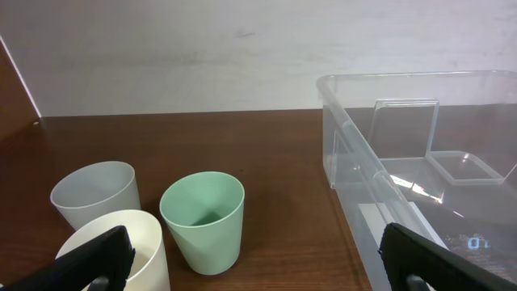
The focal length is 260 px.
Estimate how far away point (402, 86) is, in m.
0.380
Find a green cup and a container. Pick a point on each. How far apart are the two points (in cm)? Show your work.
Green cup: at (202, 202), depth ≈ 29.0 cm
Container: at (421, 137), depth ≈ 40.9 cm
Gap in the image plane ≈ 32.7 cm
Depth gap = 40.9 - 29.0 = 11.9 cm
Total distance = √(gap in the image plane² + depth gap²) = √(32.7² + 11.9²) = 34.8 cm
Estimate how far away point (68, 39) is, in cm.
55.3
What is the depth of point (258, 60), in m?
0.570
